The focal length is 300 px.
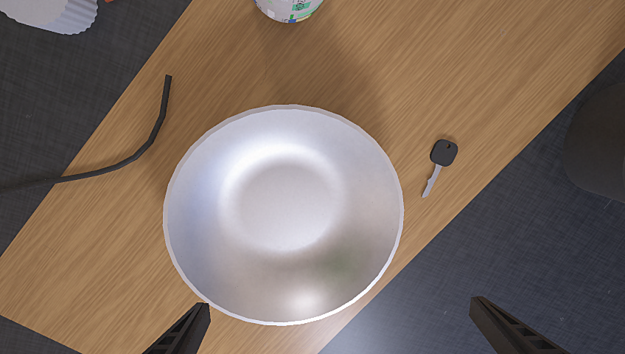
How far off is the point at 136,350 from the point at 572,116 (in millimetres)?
430

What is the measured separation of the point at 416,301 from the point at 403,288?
2.2 cm

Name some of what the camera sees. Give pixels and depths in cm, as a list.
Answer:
- key [440,160]: 24.8 cm
- bowl [283,214]: 24.3 cm

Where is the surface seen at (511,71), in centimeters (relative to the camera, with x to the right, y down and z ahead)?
(15.7, -8.3, 23.7)

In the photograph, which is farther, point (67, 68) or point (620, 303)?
point (620, 303)

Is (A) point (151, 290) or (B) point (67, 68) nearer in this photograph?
(B) point (67, 68)

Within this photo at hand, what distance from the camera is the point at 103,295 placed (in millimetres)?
247

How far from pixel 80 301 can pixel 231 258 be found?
131 mm

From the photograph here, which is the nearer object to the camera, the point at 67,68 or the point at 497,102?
the point at 67,68

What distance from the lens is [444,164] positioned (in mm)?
249

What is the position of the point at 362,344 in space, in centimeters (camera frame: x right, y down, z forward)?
(4.9, 16.6, 29.7)

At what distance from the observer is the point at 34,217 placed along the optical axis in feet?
0.730

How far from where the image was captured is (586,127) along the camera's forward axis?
0.800 ft

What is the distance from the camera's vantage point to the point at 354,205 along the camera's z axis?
0.798 feet

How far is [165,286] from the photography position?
0.826ft

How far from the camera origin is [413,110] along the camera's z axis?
0.775 ft

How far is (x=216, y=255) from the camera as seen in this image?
9.18 inches

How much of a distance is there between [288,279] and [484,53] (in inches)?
9.34
